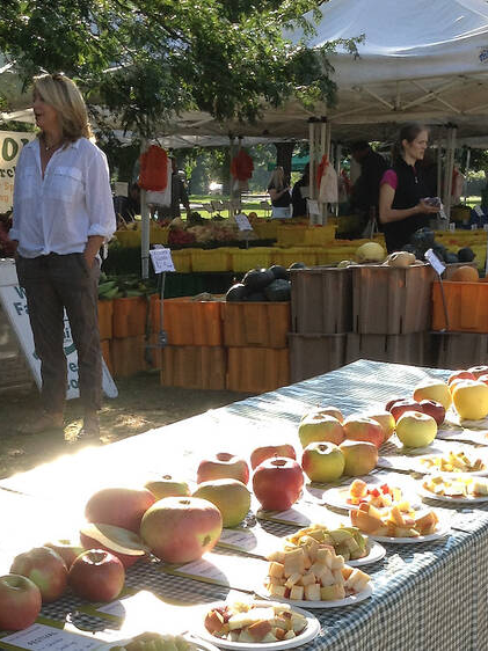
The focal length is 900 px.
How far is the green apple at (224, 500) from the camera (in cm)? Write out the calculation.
Edge pixels: (203, 482), (242, 523)
Real span ≈ 12.4 cm
Span in the image = sqrt((242 - 203)^2 + (523 - 482)^2) = 57 px
Depth = focal length * real span / span in the image = 900 * 12.4 / 57 = 195.8 cm
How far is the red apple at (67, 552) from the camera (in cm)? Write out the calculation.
Edge pixels: (44, 542), (69, 567)
Real span ≈ 6.5 cm
Span in the image = sqrt((69 - 44)^2 + (567 - 542)^2) = 35 px
Depth = focal length * real span / span in the image = 900 * 6.5 / 35 = 167.1 cm
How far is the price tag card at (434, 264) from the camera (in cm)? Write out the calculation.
Edge pixels: (425, 251), (443, 274)
Real span ≈ 20.5 cm
Span in the image = sqrt((443 - 425)^2 + (274 - 251)^2) = 29 px
Depth = focal length * real span / span in the image = 900 * 20.5 / 29 = 636.2 cm
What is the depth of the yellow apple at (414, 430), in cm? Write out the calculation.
Edge pixels: (395, 429), (438, 429)
Real span ≈ 12.5 cm
Span in the image = 438 - 395 = 43 px
Depth = focal length * real span / span in the image = 900 * 12.5 / 43 = 261.6 cm
